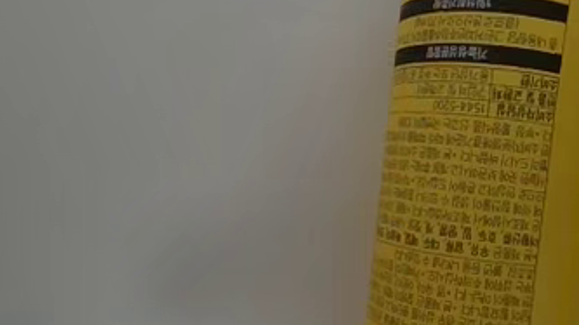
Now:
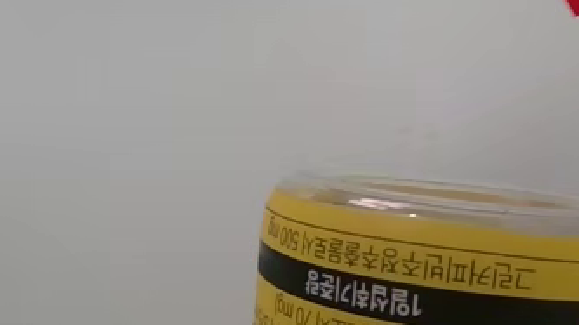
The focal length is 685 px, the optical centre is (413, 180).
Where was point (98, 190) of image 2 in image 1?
out of view
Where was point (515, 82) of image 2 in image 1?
out of view
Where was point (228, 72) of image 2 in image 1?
out of view
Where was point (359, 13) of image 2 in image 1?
out of view
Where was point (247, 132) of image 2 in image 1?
out of view
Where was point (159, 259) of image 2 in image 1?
out of view
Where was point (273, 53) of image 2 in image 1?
out of view
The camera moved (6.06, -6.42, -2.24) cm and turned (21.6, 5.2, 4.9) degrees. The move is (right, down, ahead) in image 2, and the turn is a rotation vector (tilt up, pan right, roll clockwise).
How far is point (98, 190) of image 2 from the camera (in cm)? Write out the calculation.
Match in image 1: out of view, so can't triangulate
Depth ≈ 28.4 cm
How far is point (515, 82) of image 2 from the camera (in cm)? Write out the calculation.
Match in image 1: out of view, so can't triangulate
Depth ≈ 35.8 cm
